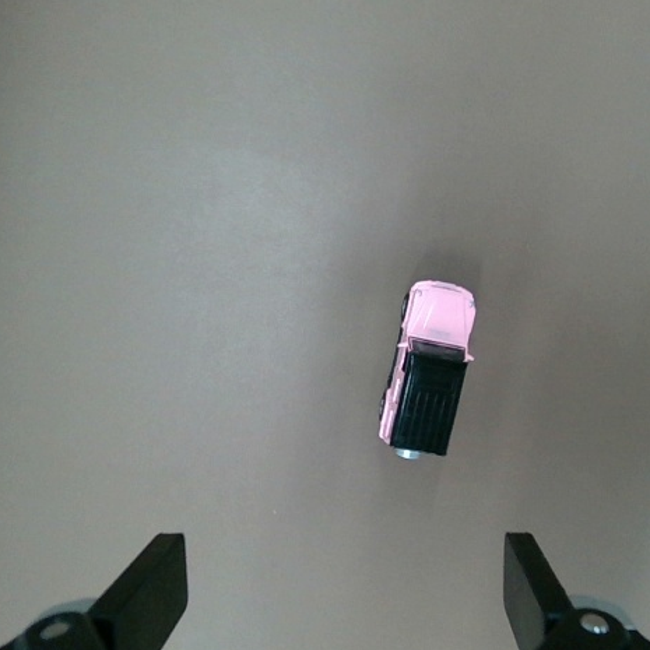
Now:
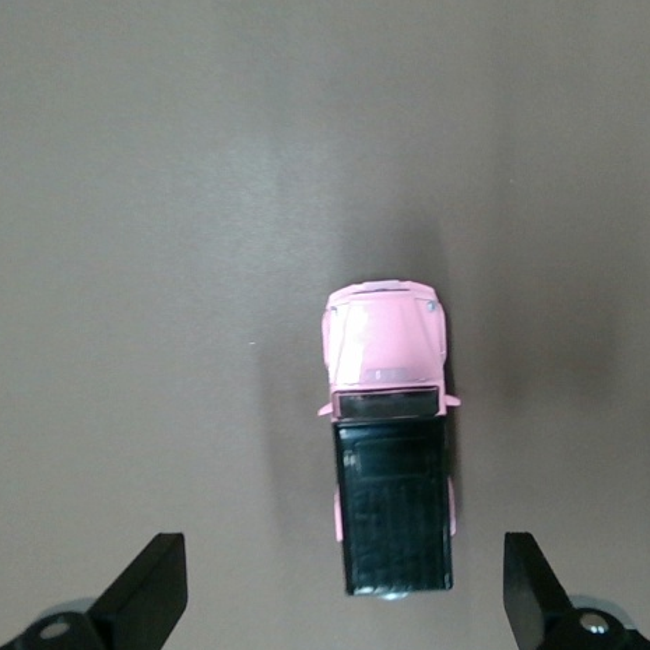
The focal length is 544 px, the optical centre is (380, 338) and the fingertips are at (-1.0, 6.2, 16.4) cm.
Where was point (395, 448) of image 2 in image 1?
[438, 373]
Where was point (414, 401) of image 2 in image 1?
[450, 352]
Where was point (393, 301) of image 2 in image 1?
[452, 295]
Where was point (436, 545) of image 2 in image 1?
[445, 429]
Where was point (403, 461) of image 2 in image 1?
[440, 381]
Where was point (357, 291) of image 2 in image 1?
[432, 285]
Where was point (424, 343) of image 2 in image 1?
[462, 322]
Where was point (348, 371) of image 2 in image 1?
[418, 326]
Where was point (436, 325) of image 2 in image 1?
[470, 314]
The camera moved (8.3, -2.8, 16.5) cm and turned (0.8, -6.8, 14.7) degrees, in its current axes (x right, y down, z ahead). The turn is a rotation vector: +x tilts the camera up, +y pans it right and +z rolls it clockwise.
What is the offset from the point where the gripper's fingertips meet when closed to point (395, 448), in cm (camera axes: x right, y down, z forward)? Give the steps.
Same point in image 1: (438, 373)
Lens distortion: small
Corrected for the turn = (438, 373) rotated by (-0.8, 6.8, -14.7) degrees = (512, 357)
Shift in x = 512 - 395 = 117 px
Pixels from centre = 512 - 380 = 132 px
Depth = (focal length · move right - pixels from centre · move ahead) / shift = (544 · 8.3 - 132 · 16.5) / 117 = (4515.2 - 2178) / 117 = 2337.2 / 117 = 20.0 cm
Right of the camera = (x - centre x) · depth / focal length = (395 - 380) · 20.0 / 544 = 0.6 cm
Down from the camera = (y - centre y) · depth / focal length = (448 - 338) · 20.0 / 544 = 4.0 cm
Offset = (right, down, depth) - fingertips = (0.6, 4.0, 20.0) - (-1.0, 6.2, 16.4) = (1.6, -2.2, 3.6) cm
Between the fingers? no
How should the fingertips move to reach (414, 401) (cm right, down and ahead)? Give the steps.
Same point in image 1: (450, 352)
Lens distortion: small
Corrected for the turn = (450, 352) rotated by (-0.8, 6.8, -14.7) degrees = (519, 333)
Shift in x = 519 - 414 = 105 px
Pixels from centre = 519 - 380 = 139 px
Depth = (focal length · move right - pixels from centre · move ahead) / shift = (544 · 8.3 - 139 · 16.5) / 105 = (4515.2 - 2293.5) / 105 = 2221.7 / 105 = 21.2 cm
Right of the camera = (x - centre x) · depth / focal length = (414 - 380) · 21.2 / 544 = 1.3 cm
Down from the camera = (y - centre y) · depth / focal length = (401 - 338) · 21.2 / 544 = 2.5 cm
Offset = (right, down, depth) - fingertips = (1.3, 2.5, 21.2) - (-1.0, 6.2, 16.4) = (2.3, -3.7, 4.8) cm
Between the fingers? no
